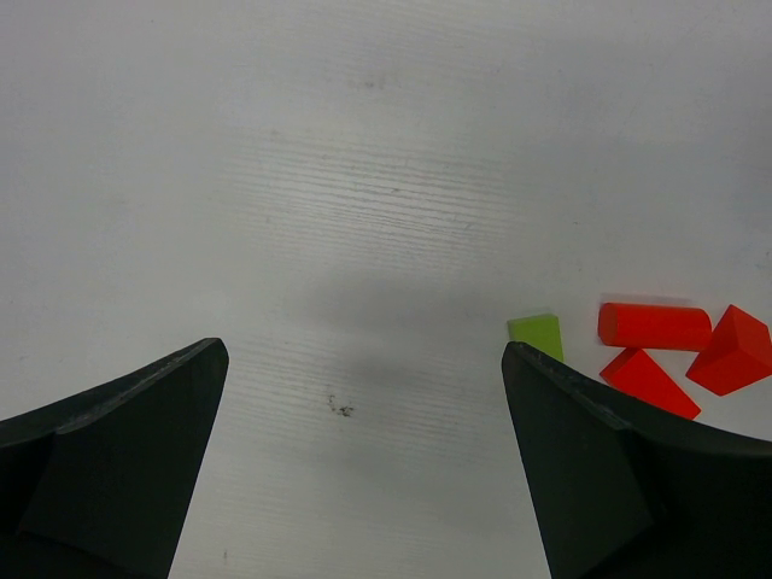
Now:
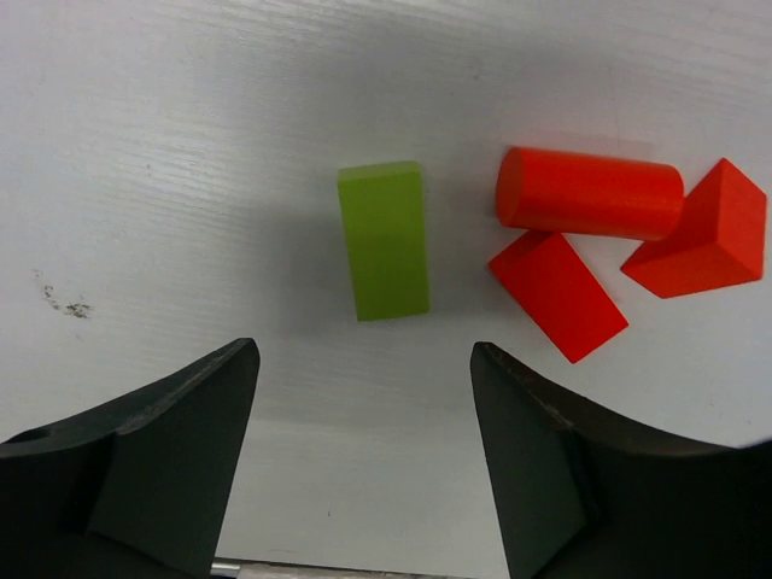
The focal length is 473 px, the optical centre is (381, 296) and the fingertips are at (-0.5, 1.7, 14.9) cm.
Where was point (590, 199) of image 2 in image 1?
[656, 326]
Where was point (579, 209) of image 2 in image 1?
[651, 333]
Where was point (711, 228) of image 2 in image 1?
[734, 342]
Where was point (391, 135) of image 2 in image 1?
[536, 300]
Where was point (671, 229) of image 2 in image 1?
[709, 342]
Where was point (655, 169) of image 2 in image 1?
[691, 310]
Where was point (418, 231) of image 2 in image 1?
[559, 351]
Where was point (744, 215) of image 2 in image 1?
[753, 335]
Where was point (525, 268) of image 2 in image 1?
[625, 372]
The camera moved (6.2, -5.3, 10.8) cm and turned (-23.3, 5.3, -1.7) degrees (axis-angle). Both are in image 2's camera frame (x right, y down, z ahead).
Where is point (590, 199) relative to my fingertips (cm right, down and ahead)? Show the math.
Same point in image 1: (656, 326)
Lens distortion: small
Corrected for the turn = (656, 326) rotated by (23.3, -5.3, 1.7) degrees = (615, 138)
Shift in y = 138 - 199 = -61 px
Pixels from centre = 138 - 296 = -158 px
Depth = (focal length · move down - pixels from centre · move ahead) / shift = (473 · (-5.3) - (-158) · 10.8) / (-61) = (-2506.9 - (-1706.4)) / (-61) = -800.5 / (-61) = 13.1 cm
Right of the camera = (x - centre x) · depth / focal length = (590 - 381) · 13.1 / 473 = 5.8 cm
Down from the camera = (y - centre y) · depth / focal length = (199 - 296) · 13.1 / 473 = -2.7 cm
Offset = (right, down, depth) - fingertips = (5.8, -2.7, 13.1) - (-0.5, 1.7, 14.9) = (6.3, -4.4, -1.8) cm
Would the fingertips close on that exact spot? no
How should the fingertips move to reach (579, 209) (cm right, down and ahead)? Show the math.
Same point in image 1: (651, 333)
Lens distortion: small
Corrected for the turn = (651, 333) rotated by (23.3, -5.3, 1.7) degrees = (608, 145)
Shift in y = 145 - 209 = -64 px
Pixels from centre = 145 - 296 = -151 px
Depth = (focal length · move down - pixels from centre · move ahead) / shift = (473 · (-5.3) - (-151) · 10.8) / (-64) = (-2506.9 - (-1630.8)) / (-64) = -876.1 / (-64) = 13.7 cm
Right of the camera = (x - centre x) · depth / focal length = (579 - 381) · 13.7 / 473 = 5.7 cm
Down from the camera = (y - centre y) · depth / focal length = (209 - 296) · 13.7 / 473 = -2.5 cm
Offset = (right, down, depth) - fingertips = (5.7, -2.5, 13.7) - (-0.5, 1.7, 14.9) = (6.2, -4.2, -1.2) cm
Would the fingertips close on that exact spot? no
